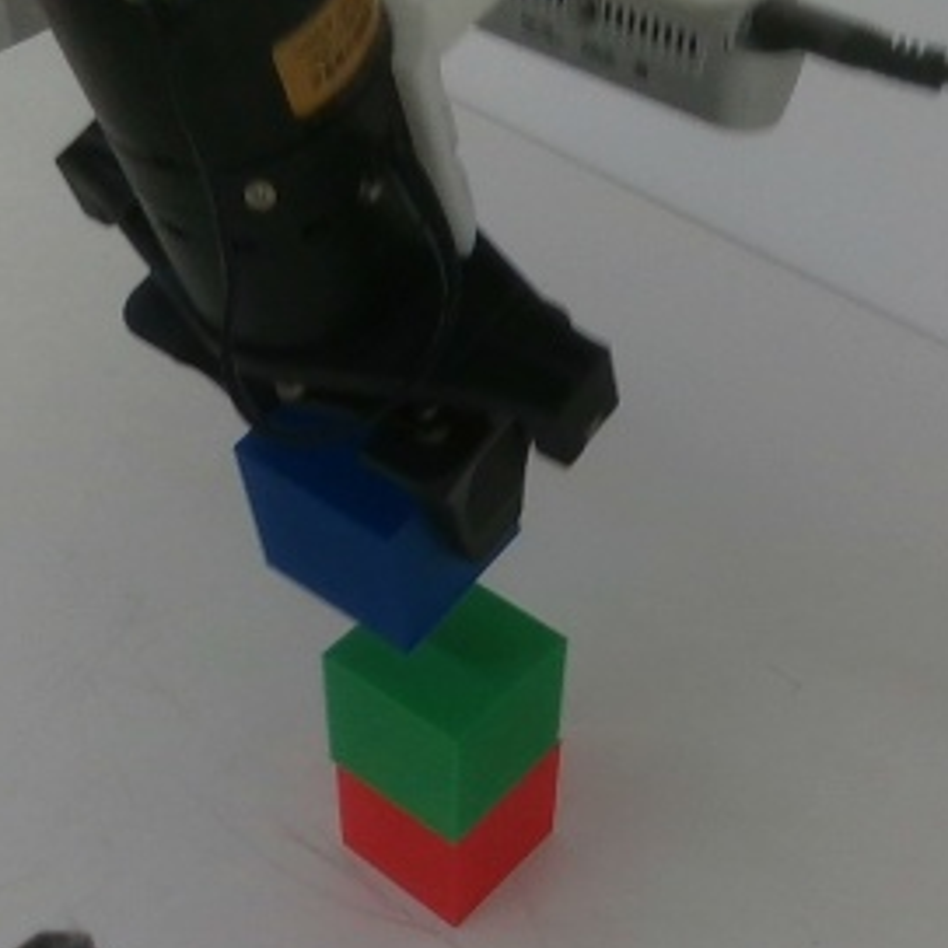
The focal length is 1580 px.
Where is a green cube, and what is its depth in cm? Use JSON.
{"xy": [446, 708], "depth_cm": 43.7}
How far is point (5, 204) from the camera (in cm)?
74.2
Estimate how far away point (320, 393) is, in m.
0.353
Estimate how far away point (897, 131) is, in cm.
68.0
